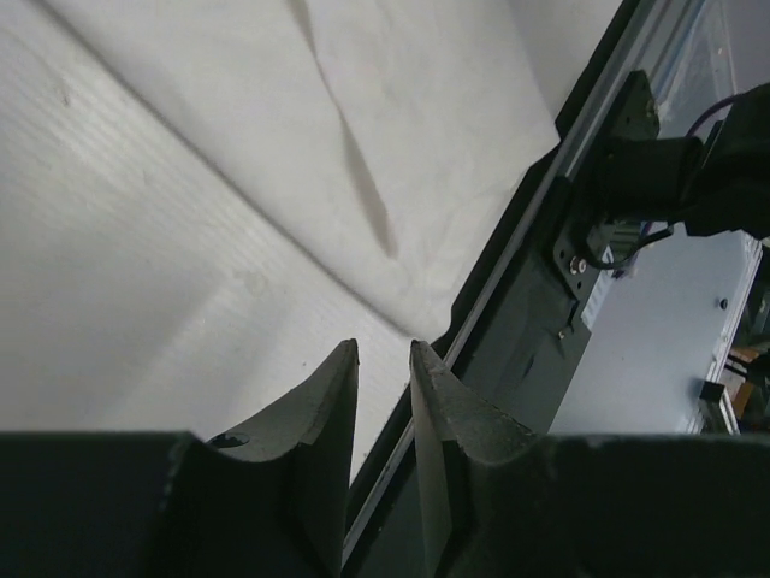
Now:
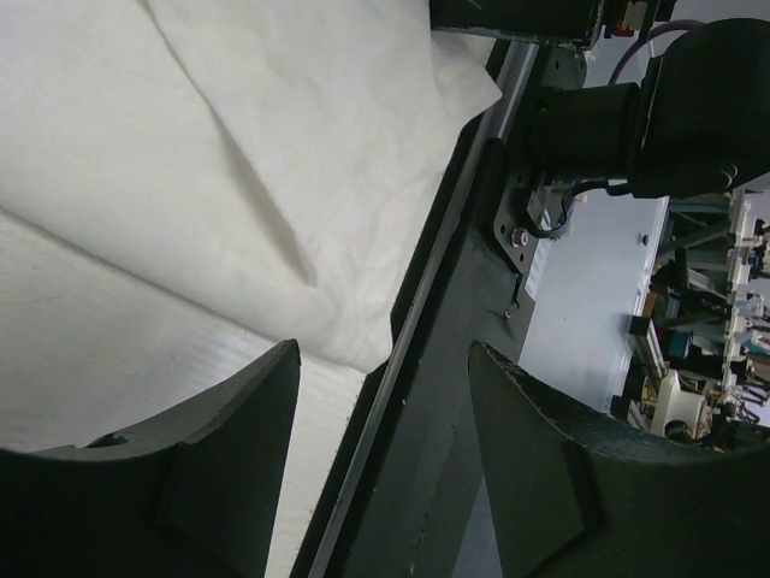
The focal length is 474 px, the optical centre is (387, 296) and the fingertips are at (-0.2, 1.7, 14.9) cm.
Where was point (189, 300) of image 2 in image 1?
[303, 248]
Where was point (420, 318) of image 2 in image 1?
[479, 318]
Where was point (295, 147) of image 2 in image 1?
[394, 150]
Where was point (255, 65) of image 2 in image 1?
[375, 89]
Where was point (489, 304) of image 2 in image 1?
[543, 320]
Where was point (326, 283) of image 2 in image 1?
[404, 259]
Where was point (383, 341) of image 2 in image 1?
[442, 317]
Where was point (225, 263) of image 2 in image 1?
[332, 226]
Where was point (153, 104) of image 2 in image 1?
[304, 106]
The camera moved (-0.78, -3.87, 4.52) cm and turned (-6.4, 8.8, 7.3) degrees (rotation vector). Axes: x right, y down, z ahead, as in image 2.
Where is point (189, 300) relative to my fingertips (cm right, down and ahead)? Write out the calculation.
In image 1: (303, 248)
Lens distortion: small
Without the rotation = (303, 248) rotated by (6.4, -8.8, -7.3) degrees = (214, 207)
Shift in y = 207 - 300 = -93 px
Pixels from centre = 207 - 296 = -89 px
Depth = (focal length × move down - pixels from centre × move ahead) / shift = (474 × (-3.87) - (-89) × 4.52) / (-93) = (-1834.38 - (-402.28)) / (-93) = -1432.1 / (-93) = 15.4 cm
Right of the camera = (x - centre x) × depth / focal length = (189 - 387) × 15.4 / 474 = -6.4 cm
Down from the camera = (y - centre y) × depth / focal length = (300 - 296) × 15.4 / 474 = 0.1 cm
Offset = (right, down, depth) - fingertips = (-6.4, 0.1, 15.4) - (-0.2, 1.7, 14.9) = (-6.2, -1.6, 0.5) cm
Is that point where the fingertips would close? no
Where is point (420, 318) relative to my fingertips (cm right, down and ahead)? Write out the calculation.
In image 1: (479, 318)
Lens distortion: small
Without the rotation = (479, 318) rotated by (6.4, -8.8, -7.3) degrees = (404, 258)
Shift in y = 258 - 318 = -60 px
Pixels from centre = 258 - 296 = -38 px
Depth = (focal length × move down - pixels from centre × move ahead) / shift = (474 × (-3.87) - (-38) × 4.52) / (-60) = (-1834.38 - (-171.76)) / (-60) = -1662.62 / (-60) = 27.7 cm
Right of the camera = (x - centre x) × depth / focal length = (420 - 387) × 27.7 / 474 = 1.9 cm
Down from the camera = (y - centre y) × depth / focal length = (318 - 296) × 27.7 / 474 = 1.3 cm
Offset = (right, down, depth) - fingertips = (1.9, 1.3, 27.7) - (-0.2, 1.7, 14.9) = (2.1, -0.4, 12.8) cm
Is that point where the fingertips would close? no
